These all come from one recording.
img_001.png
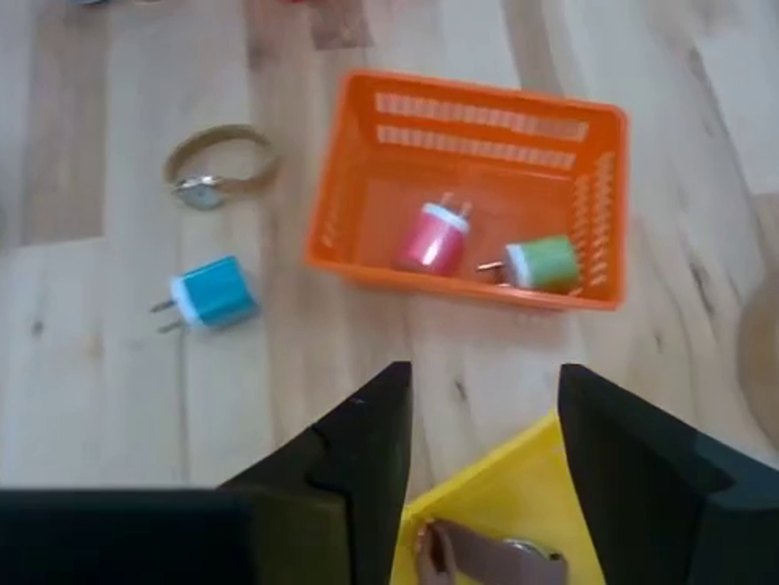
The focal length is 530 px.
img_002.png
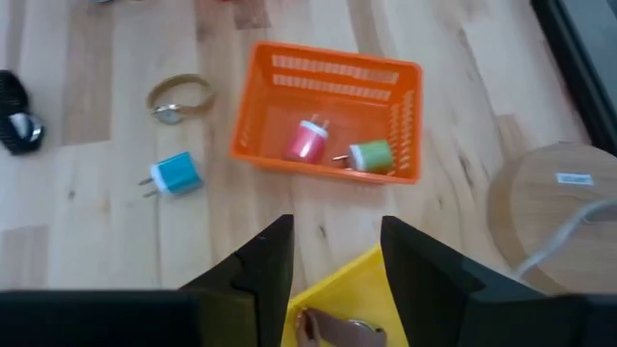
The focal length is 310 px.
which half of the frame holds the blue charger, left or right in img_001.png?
left
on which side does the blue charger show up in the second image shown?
left
